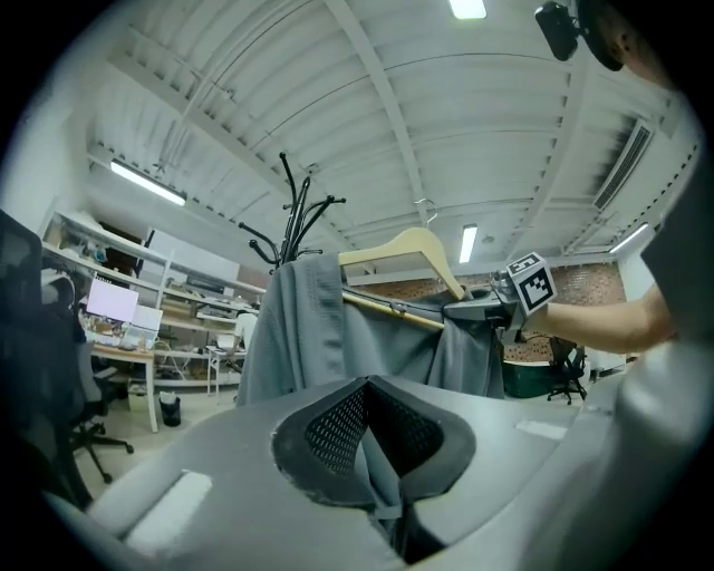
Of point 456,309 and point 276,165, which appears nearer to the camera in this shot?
point 456,309

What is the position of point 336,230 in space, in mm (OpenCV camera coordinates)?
(-370, -938, 2706)

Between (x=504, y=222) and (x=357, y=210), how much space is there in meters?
2.357

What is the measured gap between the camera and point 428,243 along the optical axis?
276 mm

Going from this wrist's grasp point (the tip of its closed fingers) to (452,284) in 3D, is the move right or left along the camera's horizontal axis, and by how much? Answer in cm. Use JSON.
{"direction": "right", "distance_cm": 15.9}

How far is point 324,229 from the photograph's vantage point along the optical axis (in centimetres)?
245.7

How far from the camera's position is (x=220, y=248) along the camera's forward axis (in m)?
2.620

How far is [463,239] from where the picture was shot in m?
2.099

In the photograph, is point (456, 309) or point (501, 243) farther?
point (501, 243)

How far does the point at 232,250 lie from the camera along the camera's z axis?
2.848m

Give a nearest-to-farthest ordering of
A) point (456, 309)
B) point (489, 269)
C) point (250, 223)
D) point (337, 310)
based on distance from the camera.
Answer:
point (337, 310)
point (456, 309)
point (250, 223)
point (489, 269)

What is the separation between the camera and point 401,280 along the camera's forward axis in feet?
12.513

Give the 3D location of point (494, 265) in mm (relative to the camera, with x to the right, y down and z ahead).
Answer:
(2836, -431, 2944)

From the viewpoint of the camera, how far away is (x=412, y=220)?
240.3 cm

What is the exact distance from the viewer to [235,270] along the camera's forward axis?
10.171 feet

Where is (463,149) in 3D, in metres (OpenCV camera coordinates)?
(1.032, -1.349, 1.226)

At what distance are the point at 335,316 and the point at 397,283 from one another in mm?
3714

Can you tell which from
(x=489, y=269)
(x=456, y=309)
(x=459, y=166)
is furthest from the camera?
(x=489, y=269)

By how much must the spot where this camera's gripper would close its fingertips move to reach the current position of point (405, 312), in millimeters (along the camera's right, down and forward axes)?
(70, -10, 162)

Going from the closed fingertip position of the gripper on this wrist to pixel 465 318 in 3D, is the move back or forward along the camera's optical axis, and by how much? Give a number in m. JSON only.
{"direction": "forward", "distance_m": 0.154}

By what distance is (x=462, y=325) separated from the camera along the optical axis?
276 mm

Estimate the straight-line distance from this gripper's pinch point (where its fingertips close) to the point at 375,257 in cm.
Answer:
18.9

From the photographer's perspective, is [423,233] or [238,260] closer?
[423,233]

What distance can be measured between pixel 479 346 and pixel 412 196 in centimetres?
216.5

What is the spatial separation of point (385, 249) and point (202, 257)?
374.7 centimetres

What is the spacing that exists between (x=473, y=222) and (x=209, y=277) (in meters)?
4.198

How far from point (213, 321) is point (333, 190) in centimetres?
249.7
